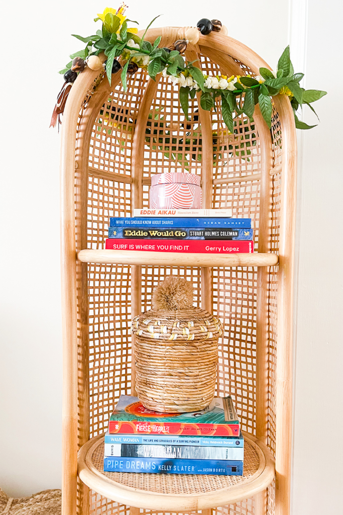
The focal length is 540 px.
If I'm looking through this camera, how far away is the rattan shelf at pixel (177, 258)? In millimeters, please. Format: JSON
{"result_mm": 824}
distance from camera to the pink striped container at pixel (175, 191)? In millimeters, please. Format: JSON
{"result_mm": 931}
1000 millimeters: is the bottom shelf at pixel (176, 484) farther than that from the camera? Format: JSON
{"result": false}
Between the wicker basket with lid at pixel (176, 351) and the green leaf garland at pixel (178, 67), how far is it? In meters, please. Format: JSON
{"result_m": 0.466}
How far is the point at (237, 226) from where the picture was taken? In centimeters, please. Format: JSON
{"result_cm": 87.2}
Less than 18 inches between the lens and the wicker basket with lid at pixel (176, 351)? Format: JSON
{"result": false}
